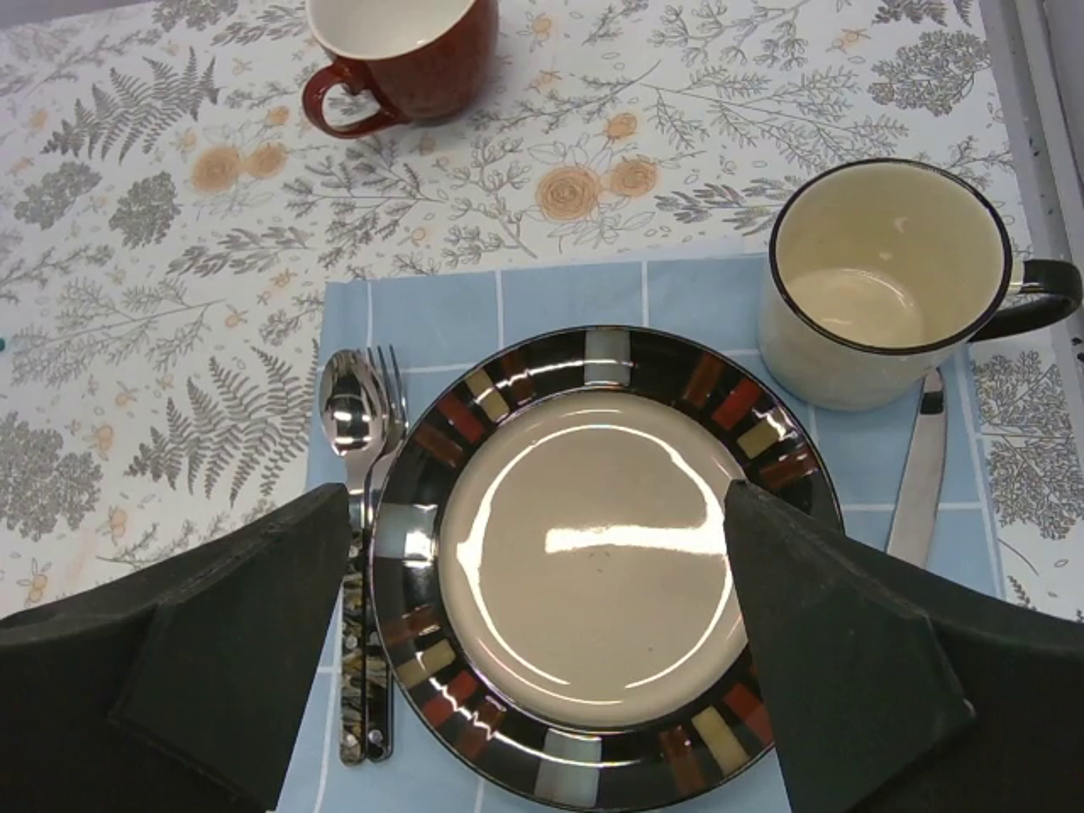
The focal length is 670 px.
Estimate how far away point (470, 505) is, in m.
0.34
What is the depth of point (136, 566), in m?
0.39
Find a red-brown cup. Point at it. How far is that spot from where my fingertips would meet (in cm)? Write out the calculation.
Where the fingertips would meet: at (536, 499), depth: about 14.9 cm
Red-brown cup: at (419, 55), depth: about 36.3 cm
Ahead = object depth - fingertip depth = 36.3 - 14.9 = 21.4 cm
Right of the fingertips: about -6.7 cm
Down from the fingertips: about -21.7 cm
Total distance = sqrt(ahead^2 + right^2 + down^2) = sqrt(21.4^2 + (-6.7)^2 + (-21.7)^2) = 31.2 cm
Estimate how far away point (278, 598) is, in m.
0.11
